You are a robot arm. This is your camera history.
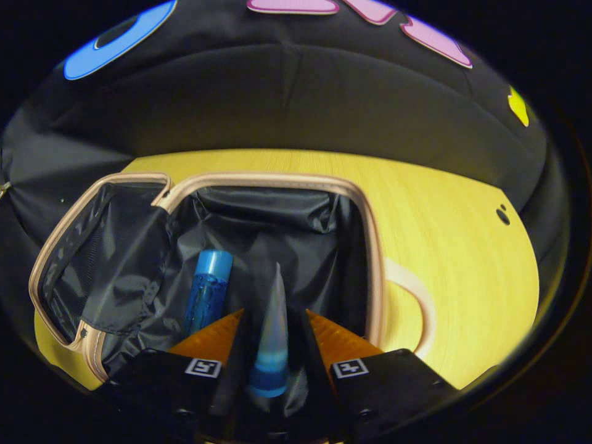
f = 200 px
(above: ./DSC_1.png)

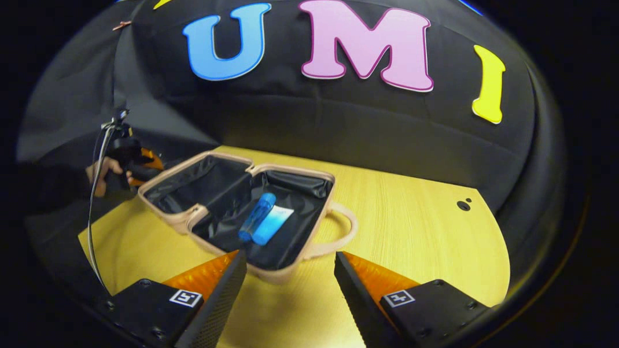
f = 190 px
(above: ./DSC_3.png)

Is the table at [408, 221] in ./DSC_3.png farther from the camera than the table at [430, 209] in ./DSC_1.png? Yes
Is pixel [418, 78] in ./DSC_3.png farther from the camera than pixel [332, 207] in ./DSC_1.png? Yes
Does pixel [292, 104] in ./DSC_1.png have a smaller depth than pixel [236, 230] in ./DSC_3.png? Yes
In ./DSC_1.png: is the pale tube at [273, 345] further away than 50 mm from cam Yes
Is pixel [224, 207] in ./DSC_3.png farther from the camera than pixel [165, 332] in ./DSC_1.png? Yes
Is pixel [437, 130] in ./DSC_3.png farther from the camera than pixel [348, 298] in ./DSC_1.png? Yes
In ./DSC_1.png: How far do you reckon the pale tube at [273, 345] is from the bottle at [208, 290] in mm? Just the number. 94
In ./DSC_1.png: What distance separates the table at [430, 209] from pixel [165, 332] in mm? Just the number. 448
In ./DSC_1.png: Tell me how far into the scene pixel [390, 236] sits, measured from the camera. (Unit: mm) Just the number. 260
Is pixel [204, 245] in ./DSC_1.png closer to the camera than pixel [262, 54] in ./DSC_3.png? Yes
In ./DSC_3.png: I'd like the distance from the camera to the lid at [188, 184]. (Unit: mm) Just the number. 414
